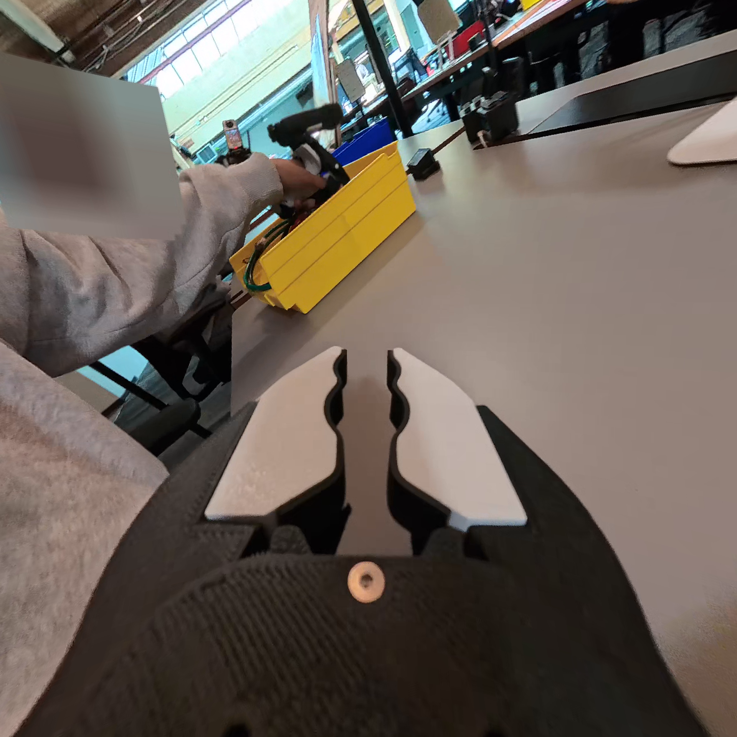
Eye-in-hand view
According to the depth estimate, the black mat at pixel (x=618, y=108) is 15.3 inches from the camera.
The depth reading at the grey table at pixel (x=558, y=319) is 8.6 inches.
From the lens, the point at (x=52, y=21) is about 146.1 inches away.
